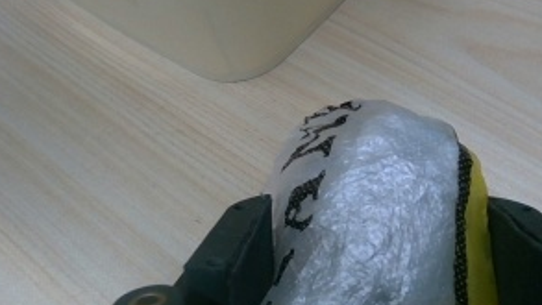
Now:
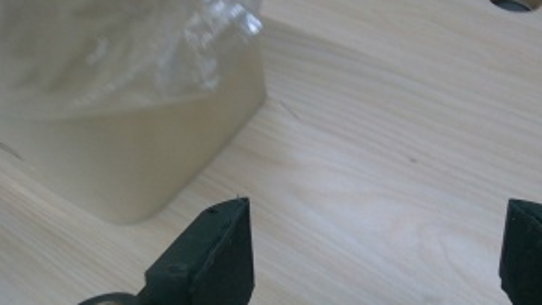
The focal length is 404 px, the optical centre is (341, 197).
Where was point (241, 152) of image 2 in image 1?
out of view
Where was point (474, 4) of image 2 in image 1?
out of view
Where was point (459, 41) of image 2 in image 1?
out of view
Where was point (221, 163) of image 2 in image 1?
[355, 7]
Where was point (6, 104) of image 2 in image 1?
out of view
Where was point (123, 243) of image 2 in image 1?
[229, 105]
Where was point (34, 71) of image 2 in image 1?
out of view
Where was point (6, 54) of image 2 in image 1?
out of view
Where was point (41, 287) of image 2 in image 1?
[125, 157]
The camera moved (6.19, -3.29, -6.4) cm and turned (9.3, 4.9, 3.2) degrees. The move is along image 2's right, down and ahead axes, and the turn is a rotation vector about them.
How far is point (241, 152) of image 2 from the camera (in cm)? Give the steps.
Same point in image 1: out of view, so can't triangulate
Depth by eye ≈ 25.7 cm
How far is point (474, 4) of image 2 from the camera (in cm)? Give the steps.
Same point in image 1: out of view, so can't triangulate
Depth by eye ≈ 35.1 cm
